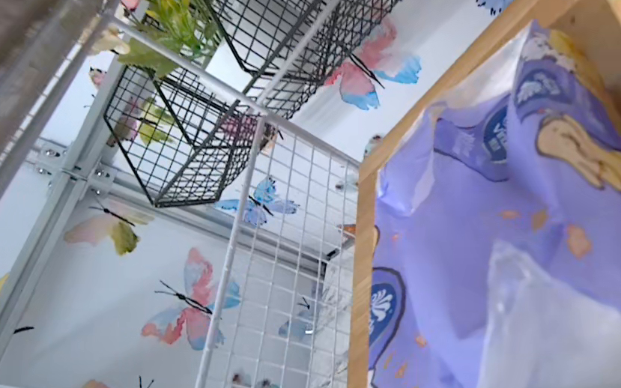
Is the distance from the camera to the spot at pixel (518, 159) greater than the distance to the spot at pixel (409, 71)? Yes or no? no
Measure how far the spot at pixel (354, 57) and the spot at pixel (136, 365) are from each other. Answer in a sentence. The distance separating the spot at pixel (354, 57) and the spot at pixel (136, 365) is roughly 50.6 cm.
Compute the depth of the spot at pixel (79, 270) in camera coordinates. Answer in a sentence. The z-distance from the camera to the spot at pixel (79, 270) is 80.4 cm.
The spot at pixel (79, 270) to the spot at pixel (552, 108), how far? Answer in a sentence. From the spot at pixel (79, 270) to the spot at pixel (552, 108) it is 77.9 cm.
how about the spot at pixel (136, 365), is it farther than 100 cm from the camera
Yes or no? no
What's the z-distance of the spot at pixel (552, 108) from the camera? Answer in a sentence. The distance from the camera to the spot at pixel (552, 108) is 12.6 cm.
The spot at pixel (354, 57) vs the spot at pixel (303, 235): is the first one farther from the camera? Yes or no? no
